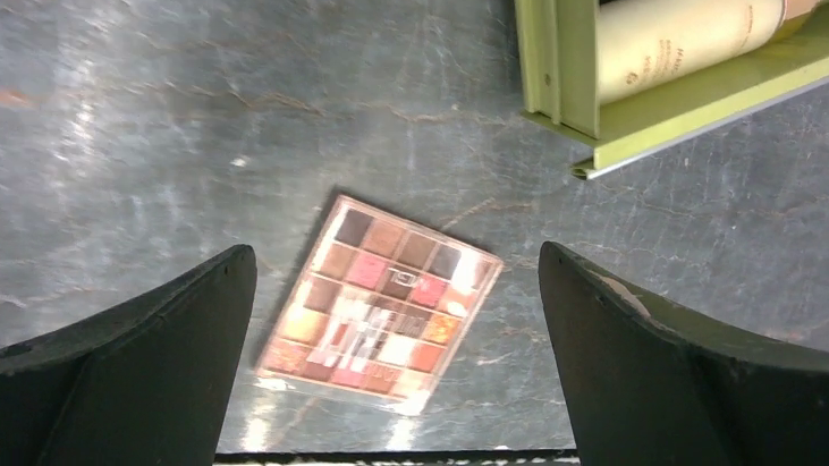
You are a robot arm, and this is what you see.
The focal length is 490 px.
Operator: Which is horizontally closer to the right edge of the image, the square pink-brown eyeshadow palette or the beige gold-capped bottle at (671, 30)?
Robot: the beige gold-capped bottle
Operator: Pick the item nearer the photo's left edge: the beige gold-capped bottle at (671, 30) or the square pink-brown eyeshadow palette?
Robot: the square pink-brown eyeshadow palette
